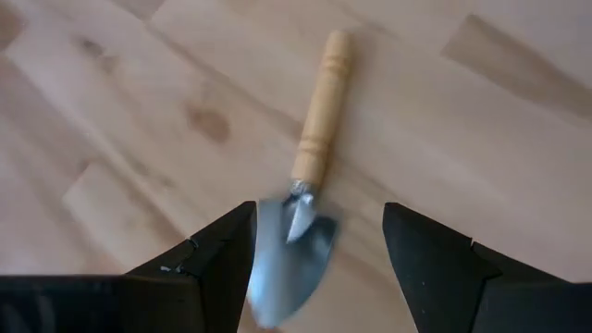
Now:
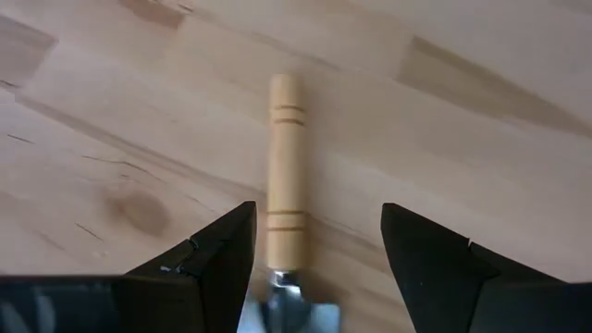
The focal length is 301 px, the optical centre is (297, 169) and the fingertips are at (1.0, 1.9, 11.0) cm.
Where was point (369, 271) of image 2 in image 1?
[370, 202]
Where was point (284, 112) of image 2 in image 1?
[333, 62]
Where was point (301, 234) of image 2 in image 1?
[321, 160]
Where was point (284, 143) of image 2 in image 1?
[326, 87]
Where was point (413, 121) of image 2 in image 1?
[448, 92]
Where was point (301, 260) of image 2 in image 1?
[318, 178]
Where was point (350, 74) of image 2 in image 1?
[402, 42]
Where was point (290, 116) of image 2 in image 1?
[337, 66]
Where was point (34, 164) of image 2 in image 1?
[149, 77]
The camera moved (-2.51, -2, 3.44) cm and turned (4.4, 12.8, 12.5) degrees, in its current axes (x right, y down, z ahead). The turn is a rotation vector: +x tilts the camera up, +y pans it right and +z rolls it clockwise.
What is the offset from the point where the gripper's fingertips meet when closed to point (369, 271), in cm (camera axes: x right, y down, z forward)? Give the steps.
Same point in image 1: (370, 202)
Lens distortion: small
Corrected for the turn = (370, 202) rotated by (-4.4, -12.8, -12.5) degrees = (310, 215)
Parallax in x = 310 - 369 = -59 px
Pixels from centre = 310 - 297 = 13 px
Depth = (focal length * move right - pixels from centre * move ahead) / parallax = (301 * (-2.51) - 13 * 3.44) / (-59) = (-755.51 - 44.72) / (-59) = -800.23 / (-59) = 13.6 cm
Right of the camera = (x - centre x) * depth / focal length = (369 - 297) * 13.6 / 301 = 3.3 cm
Down from the camera = (y - centre y) * depth / focal length = (271 - 169) * 13.6 / 301 = 4.6 cm
From the fingertips = (right, down, depth) - fingertips = (3.3, 4.6, 13.6) - (1.0, 1.9, 11.0) = (2.3, 2.7, 2.6) cm
Between the fingers? no
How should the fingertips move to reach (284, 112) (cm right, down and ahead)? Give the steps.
Same point in image 1: (333, 62)
Lens distortion: small
Corrected for the turn = (333, 62) rotated by (-4.4, -12.8, -12.5) degrees = (245, 89)
Parallax in x = 245 - 284 = -39 px
Pixels from centre = 245 - 297 = -52 px
Depth = (focal length * move right - pixels from centre * move ahead) / parallax = (301 * (-2.51) - (-52) * 3.44) / (-39) = (-755.51 - (-178.88)) / (-39) = -576.63 / (-39) = 14.8 cm
Right of the camera = (x - centre x) * depth / focal length = (284 - 297) * 14.8 / 301 = -0.6 cm
Down from the camera = (y - centre y) * depth / focal length = (112 - 169) * 14.8 / 301 = -2.8 cm
From the fingertips = (right, down, depth) - fingertips = (-0.6, -2.8, 14.8) - (1.0, 1.9, 11.0) = (-1.6, -4.7, 3.8) cm
Between the fingers? no
